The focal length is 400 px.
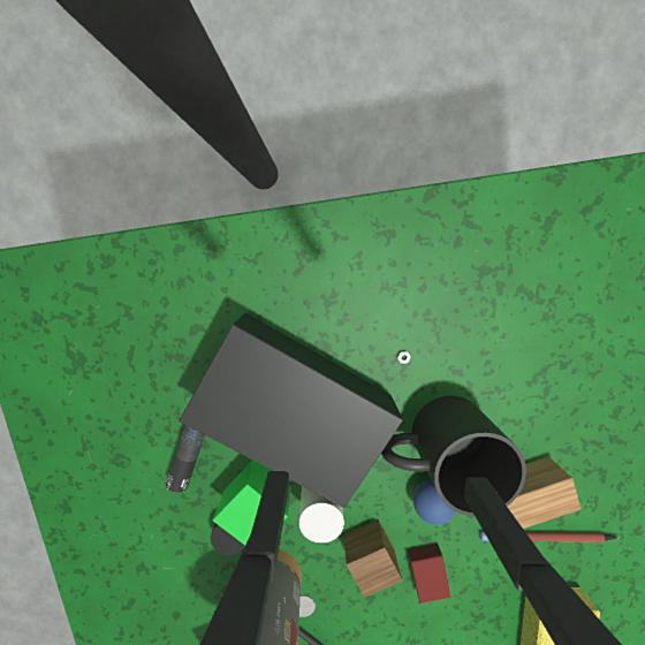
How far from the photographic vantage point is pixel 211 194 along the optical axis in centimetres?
119.9

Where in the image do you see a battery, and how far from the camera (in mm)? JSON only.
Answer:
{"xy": [184, 460], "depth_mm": 369}

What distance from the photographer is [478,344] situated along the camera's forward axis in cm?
37.4

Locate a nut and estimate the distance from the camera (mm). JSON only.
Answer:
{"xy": [406, 359], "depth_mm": 371}

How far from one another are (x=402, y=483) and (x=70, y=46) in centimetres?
140.9

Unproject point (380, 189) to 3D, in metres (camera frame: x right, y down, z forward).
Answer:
(0.173, -0.396, 1.202)

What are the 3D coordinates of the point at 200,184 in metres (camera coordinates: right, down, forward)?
(-0.359, -0.407, 1.194)

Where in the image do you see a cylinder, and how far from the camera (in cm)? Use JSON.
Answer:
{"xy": [319, 517], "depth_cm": 34.8}

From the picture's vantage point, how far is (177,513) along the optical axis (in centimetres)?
40.2

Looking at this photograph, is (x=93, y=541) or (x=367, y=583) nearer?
(x=367, y=583)

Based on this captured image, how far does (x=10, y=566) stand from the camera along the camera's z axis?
4.679ft

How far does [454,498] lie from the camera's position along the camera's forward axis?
33.4 cm

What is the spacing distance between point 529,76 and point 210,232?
48.12 inches

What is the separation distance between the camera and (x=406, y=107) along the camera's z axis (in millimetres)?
1161

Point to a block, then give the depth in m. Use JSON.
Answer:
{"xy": [243, 501], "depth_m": 0.349}

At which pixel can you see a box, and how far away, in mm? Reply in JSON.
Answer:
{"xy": [293, 410], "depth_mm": 323}

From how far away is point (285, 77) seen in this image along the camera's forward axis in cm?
114.3

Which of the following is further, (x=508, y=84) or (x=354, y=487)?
(x=508, y=84)

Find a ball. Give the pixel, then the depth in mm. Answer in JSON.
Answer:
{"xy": [431, 505], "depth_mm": 363}

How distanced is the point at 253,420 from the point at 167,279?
0.485ft

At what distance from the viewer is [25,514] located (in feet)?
4.557

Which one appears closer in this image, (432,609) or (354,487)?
(354,487)

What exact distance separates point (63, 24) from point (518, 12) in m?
1.257
